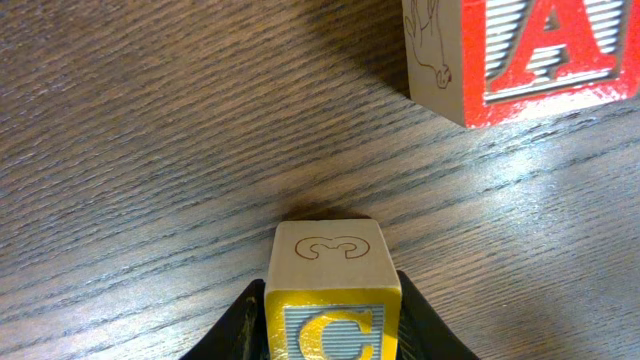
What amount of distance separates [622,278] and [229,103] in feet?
0.46

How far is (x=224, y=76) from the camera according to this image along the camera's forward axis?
0.269 feet

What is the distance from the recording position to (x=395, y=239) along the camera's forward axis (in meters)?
0.10

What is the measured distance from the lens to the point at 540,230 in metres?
0.10

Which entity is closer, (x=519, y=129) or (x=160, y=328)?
(x=519, y=129)

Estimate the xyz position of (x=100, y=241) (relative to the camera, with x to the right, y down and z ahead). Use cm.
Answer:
(-6.6, 1.8, 9.7)

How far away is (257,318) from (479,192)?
71mm

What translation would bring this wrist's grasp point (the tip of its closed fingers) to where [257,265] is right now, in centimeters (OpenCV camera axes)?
(-1.9, -0.7, 0.7)

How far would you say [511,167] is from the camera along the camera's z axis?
0.09 metres

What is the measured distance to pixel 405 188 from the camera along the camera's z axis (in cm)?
9.5

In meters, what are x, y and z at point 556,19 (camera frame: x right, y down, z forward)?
(0.038, -0.026, 0.052)

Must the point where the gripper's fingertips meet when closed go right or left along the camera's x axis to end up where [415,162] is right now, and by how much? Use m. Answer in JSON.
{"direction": "right", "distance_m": 0.028}

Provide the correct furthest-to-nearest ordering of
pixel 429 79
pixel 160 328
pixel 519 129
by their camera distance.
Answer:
pixel 160 328 → pixel 519 129 → pixel 429 79

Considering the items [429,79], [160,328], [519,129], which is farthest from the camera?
[160,328]

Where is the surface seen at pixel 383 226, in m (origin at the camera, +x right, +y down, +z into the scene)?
(0.019, 0.014, 0.099)

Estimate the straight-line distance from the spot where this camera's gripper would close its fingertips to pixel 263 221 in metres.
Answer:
0.03

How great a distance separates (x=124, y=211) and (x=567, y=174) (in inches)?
5.16

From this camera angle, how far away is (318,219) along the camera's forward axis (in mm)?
97

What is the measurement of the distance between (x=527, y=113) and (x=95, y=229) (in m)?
0.11

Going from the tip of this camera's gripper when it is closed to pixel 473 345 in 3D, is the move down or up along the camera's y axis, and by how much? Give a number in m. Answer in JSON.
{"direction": "down", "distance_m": 0.028}

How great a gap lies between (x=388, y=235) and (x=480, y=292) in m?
0.04

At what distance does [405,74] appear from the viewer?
83 mm

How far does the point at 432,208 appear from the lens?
98 mm

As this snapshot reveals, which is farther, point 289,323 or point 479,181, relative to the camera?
point 479,181

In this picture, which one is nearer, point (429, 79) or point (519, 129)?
point (429, 79)

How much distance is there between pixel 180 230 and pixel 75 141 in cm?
3.6

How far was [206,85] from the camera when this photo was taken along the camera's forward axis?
0.08 m
